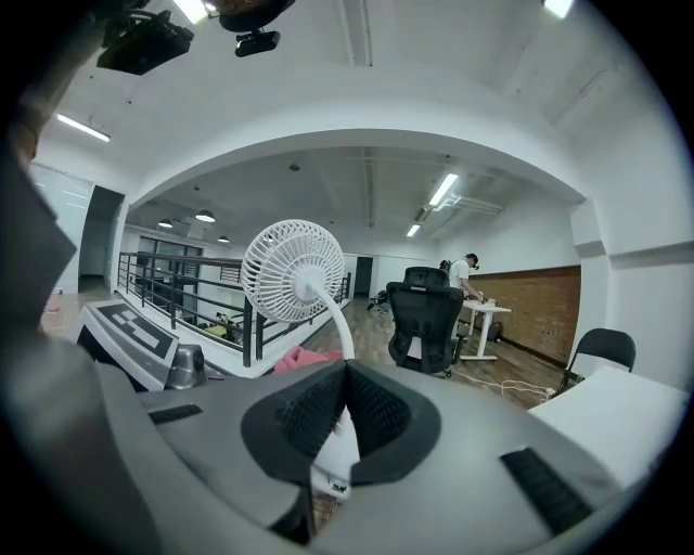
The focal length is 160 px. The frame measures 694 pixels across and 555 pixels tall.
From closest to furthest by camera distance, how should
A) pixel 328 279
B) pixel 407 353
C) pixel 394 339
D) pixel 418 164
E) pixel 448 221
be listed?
1. pixel 328 279
2. pixel 407 353
3. pixel 394 339
4. pixel 418 164
5. pixel 448 221

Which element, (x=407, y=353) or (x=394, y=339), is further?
(x=394, y=339)

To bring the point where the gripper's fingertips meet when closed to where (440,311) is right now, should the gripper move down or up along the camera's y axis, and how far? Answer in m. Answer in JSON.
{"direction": "down", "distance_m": 0.173}

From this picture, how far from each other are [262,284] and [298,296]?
45 millimetres

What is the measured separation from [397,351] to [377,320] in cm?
270.6

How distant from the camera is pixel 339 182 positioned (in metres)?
3.668

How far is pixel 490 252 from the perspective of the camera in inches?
114.35

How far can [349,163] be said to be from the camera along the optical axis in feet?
9.604

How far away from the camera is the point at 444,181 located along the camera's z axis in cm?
233.4

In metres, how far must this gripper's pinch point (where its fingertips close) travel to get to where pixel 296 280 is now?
0.106

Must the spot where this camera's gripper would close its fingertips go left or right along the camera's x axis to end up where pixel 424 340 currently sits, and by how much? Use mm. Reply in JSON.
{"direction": "right", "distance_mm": 518}

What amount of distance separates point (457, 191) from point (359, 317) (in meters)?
3.691

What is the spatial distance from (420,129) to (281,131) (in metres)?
1.180

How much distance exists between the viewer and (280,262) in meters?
0.174

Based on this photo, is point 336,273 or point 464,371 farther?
point 464,371

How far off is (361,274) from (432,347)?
474.8cm

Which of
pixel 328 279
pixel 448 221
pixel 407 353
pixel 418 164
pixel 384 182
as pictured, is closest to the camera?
pixel 328 279

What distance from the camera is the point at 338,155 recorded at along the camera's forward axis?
2.727 metres

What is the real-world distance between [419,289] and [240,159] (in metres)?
2.129

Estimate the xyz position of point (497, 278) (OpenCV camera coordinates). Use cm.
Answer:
(317.5, 7.6, 270.9)

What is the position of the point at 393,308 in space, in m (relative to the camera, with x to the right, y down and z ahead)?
(0.337, 0.246, 1.141)

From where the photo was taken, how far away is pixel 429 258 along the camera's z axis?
5.227 metres

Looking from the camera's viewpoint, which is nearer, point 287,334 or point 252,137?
point 252,137

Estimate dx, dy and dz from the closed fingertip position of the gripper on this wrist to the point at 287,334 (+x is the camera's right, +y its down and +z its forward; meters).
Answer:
(-0.760, 0.733, 1.885)

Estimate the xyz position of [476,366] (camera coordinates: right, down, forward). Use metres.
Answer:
(1.612, 1.149, 1.538)

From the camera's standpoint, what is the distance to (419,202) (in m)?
4.071

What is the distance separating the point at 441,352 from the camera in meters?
0.949
